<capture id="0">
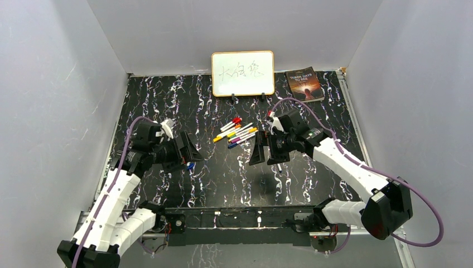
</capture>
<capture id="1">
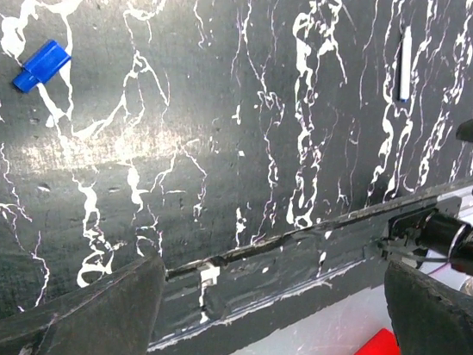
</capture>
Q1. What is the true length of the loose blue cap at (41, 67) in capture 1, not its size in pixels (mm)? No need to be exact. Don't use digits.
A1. Thirty-five millimetres

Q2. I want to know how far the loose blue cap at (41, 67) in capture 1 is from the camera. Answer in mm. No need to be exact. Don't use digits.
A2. Two hundred fourteen millimetres

